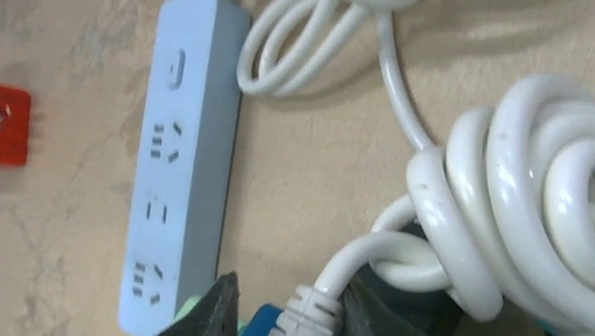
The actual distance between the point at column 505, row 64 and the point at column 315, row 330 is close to 12.5 centimetres.
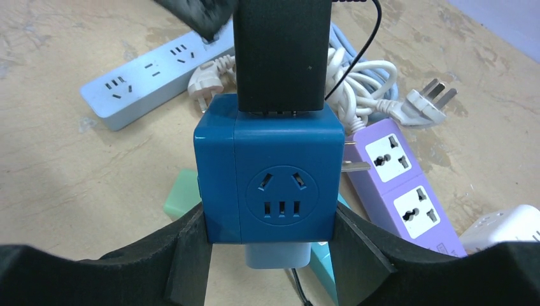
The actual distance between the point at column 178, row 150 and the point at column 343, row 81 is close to 16.4 centimetres.
